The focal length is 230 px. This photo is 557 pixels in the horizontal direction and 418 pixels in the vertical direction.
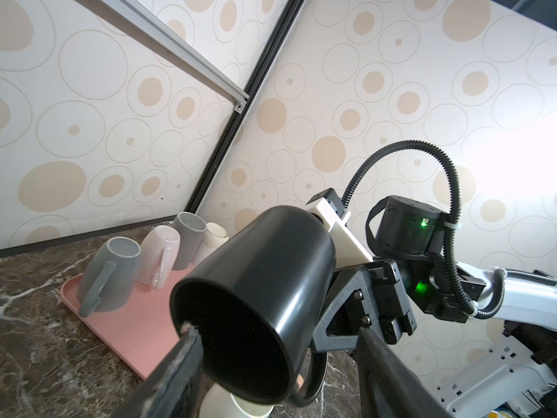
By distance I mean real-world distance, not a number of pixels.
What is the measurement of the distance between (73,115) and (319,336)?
19.89 inches

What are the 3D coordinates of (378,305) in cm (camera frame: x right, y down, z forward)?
(9.7, 8.7, 22.6)

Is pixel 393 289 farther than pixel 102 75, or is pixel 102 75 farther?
pixel 102 75

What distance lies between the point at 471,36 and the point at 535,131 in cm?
27.7

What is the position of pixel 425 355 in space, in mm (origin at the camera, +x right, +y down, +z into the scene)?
(451, 420, 717)

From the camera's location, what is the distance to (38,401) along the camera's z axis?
10.93 inches

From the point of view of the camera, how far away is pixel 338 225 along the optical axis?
231mm

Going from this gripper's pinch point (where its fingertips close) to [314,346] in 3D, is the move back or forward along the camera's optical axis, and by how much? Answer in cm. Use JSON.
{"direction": "forward", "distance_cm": 8.6}

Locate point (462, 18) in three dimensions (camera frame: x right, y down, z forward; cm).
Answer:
(47.3, -45.8, 59.8)

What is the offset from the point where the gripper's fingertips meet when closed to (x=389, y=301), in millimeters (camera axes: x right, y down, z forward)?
(106, 31, 129)

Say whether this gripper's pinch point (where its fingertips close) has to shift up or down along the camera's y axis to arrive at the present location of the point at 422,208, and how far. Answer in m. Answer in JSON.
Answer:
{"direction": "up", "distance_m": 0.051}

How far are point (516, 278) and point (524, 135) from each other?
0.47 meters

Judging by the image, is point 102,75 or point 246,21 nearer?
point 102,75

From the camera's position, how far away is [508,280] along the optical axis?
318 millimetres

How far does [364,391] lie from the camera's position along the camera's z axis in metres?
0.09

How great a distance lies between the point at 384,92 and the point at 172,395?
0.77 meters

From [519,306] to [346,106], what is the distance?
1.885ft

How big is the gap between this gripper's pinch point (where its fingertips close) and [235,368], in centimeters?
7.7

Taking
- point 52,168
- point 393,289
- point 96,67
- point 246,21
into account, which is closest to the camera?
point 393,289

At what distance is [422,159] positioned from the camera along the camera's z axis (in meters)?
0.66

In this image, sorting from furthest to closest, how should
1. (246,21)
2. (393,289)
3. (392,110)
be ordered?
(392,110)
(246,21)
(393,289)

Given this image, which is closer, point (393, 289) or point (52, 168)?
point (393, 289)

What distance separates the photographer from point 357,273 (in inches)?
8.69

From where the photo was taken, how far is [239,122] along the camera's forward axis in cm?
77.9

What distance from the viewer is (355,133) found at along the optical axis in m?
0.70

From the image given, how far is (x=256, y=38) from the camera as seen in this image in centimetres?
66.9

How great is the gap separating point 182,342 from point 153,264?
0.46 m
